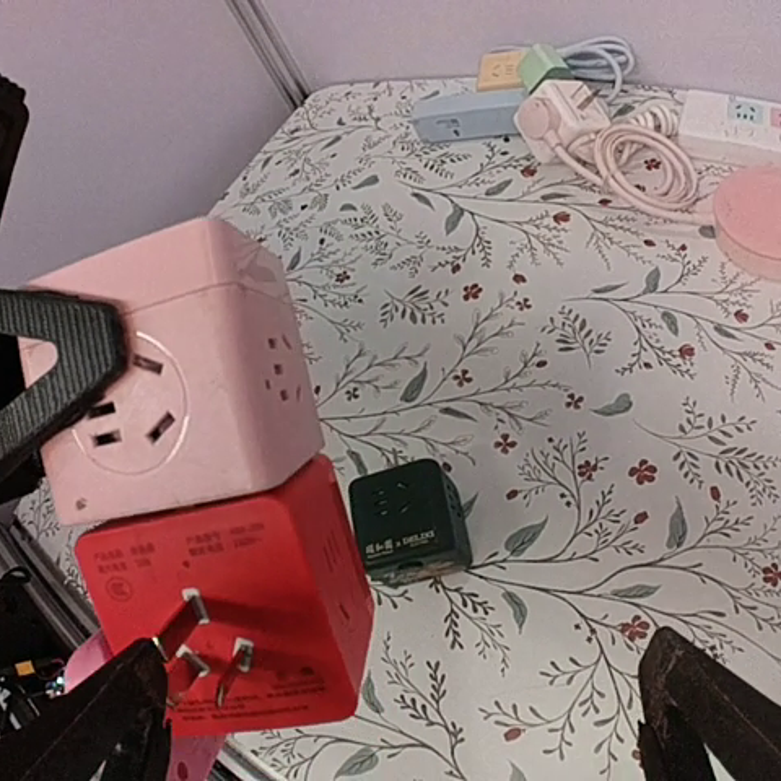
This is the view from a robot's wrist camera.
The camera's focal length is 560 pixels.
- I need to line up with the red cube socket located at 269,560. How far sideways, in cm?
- 2.8 cm to the left.
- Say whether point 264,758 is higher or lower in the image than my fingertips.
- Lower.
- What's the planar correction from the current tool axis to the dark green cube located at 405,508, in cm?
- 0.5 cm to the right; 10.0 cm down.
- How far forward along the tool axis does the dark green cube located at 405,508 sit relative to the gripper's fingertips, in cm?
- 18.4 cm.
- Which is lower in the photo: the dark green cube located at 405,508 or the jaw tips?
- The jaw tips.
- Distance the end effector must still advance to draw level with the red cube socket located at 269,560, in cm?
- 2.5 cm.
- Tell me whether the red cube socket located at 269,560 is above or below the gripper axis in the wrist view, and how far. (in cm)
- 0.6 cm up.
